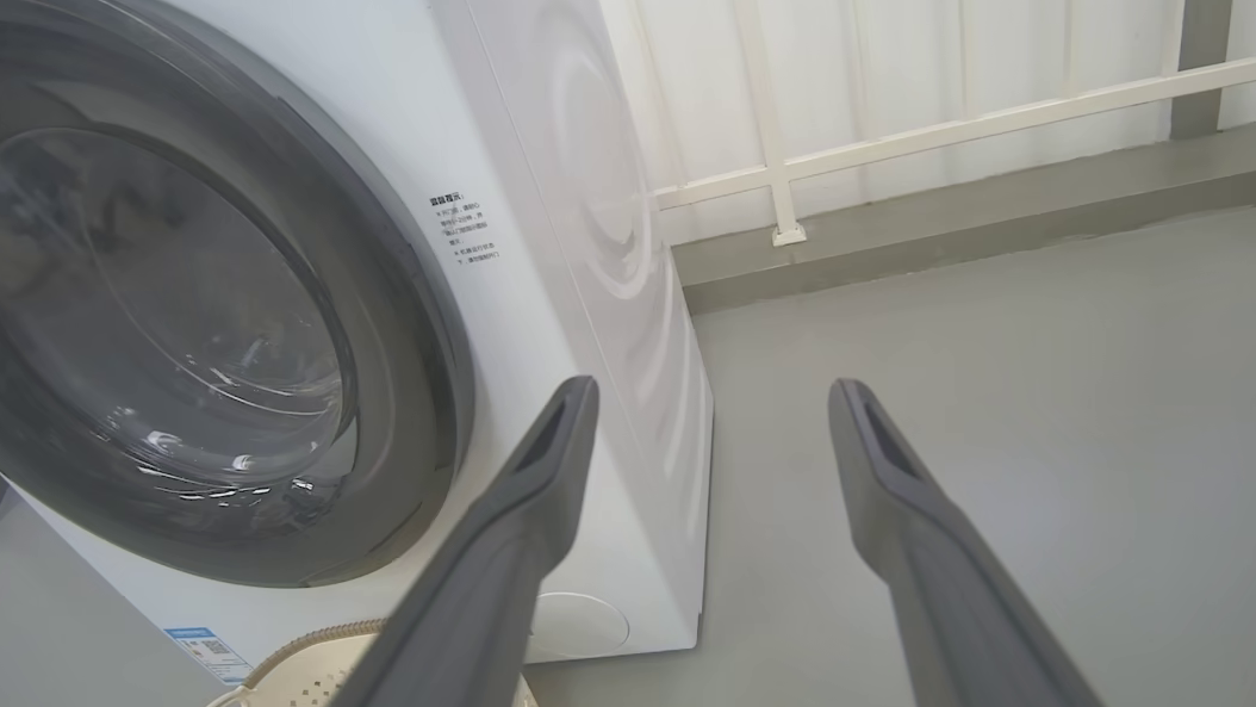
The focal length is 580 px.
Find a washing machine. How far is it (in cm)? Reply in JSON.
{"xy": [297, 239], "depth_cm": 36.5}
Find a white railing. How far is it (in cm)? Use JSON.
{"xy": [843, 159], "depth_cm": 125.5}
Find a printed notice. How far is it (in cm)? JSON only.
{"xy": [455, 209], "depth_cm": 36.9}
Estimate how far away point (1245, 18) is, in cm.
106.8
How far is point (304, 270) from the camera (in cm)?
38.0
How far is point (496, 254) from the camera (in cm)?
38.3
